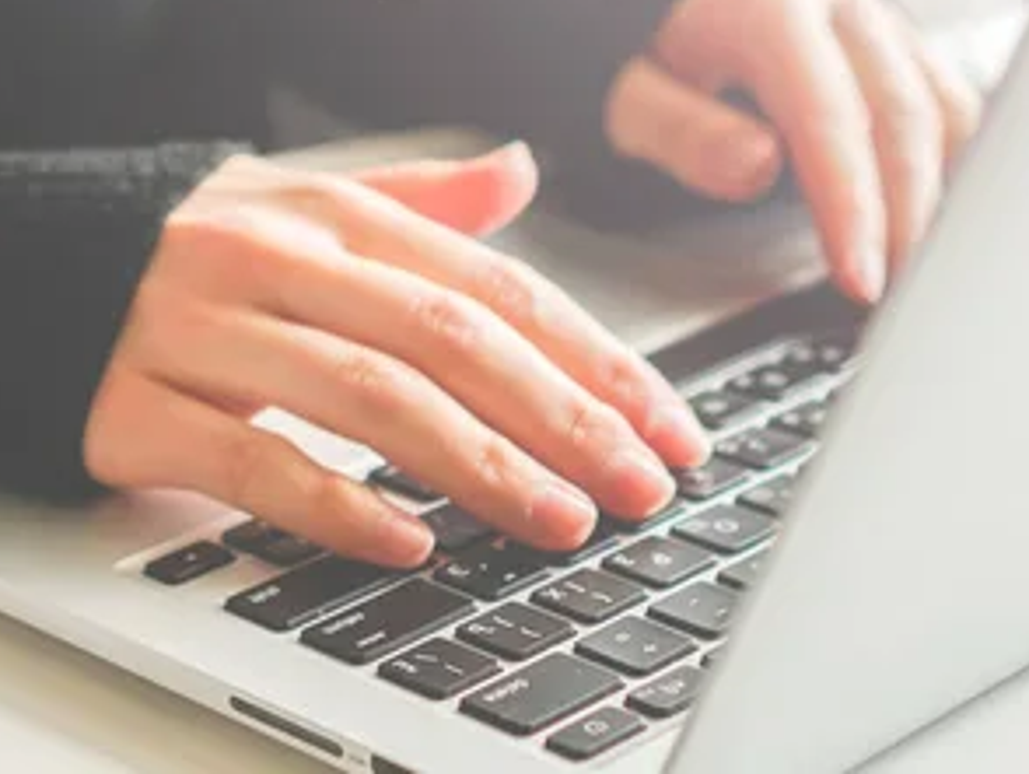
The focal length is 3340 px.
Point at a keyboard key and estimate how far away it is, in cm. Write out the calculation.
Location: (540, 695)
Opposite edges: (460, 709), (614, 677)
Span in the image = sqrt((614 - 460)^2 + (709 - 677)^2) = 157 px
Physical span ≈ 3.2 cm
Depth = focal length * physical span / span in the image = 3340 * 3.2 / 157 = 68.1 cm
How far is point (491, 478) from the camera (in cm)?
75.0
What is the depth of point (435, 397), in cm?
77.0
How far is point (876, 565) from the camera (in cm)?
61.6
